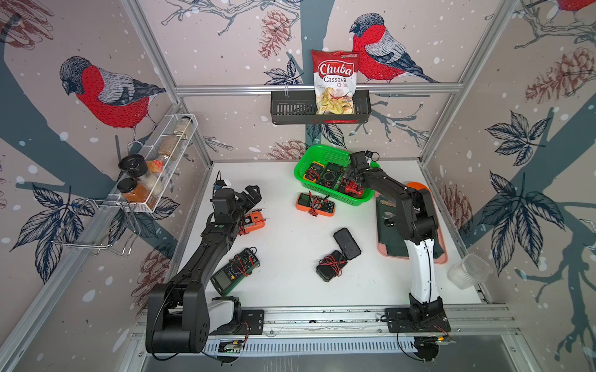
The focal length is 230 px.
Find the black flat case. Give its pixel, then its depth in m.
(348, 244), 0.887 m
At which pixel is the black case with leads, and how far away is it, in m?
(331, 266), 0.820 m
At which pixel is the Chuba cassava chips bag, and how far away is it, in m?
(336, 92), 0.851 m
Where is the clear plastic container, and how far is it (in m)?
(474, 270), 0.904 m
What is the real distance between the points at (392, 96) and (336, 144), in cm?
35.8
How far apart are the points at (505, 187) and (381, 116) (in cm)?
56.8
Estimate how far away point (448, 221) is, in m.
1.05
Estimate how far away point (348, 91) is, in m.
0.86
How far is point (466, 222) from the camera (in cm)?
96.3
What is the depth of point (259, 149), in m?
1.23
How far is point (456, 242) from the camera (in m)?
0.96
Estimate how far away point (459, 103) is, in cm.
98.1
